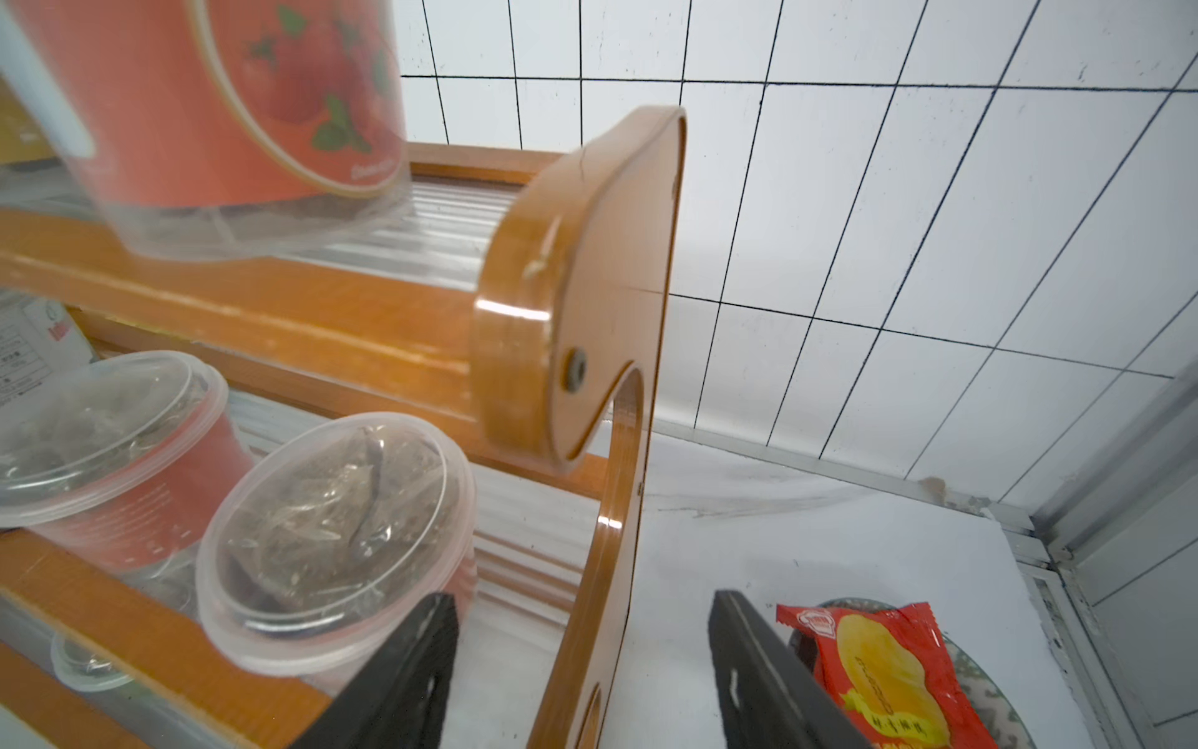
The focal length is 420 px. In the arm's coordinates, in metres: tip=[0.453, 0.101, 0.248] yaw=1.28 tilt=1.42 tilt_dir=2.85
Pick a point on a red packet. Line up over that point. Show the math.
Red packet: pixel (883, 664)
Spot straight below the gripper: (587, 613)
Error right in the image ≈ 0.168 m
Error up in the image ≈ 0.056 m (measured parallel to the ground, though from here the point appears below the landing spot)
Image right, in the arm's axes = (cos(yaw), sin(yaw)) = (cos(1.28), sin(1.28)) = (0.287, 0.958)
Image up, in the arm's axes = (-sin(yaw), cos(yaw)) = (-0.958, 0.287)
Move = error right × image right + error up × image up = 0.168 × (0.287, 0.958) + 0.056 × (-0.958, 0.287) = (-0.005, 0.177) m
Goal = tip + move = (0.453, 0.101) + (-0.005, 0.177) = (0.448, 0.278) m
Length of the move = √((-0.005)² + 0.177²) = 0.177 m
Lined up before moving (within 0.02 m)? 0.177 ≥ 0.02, so no
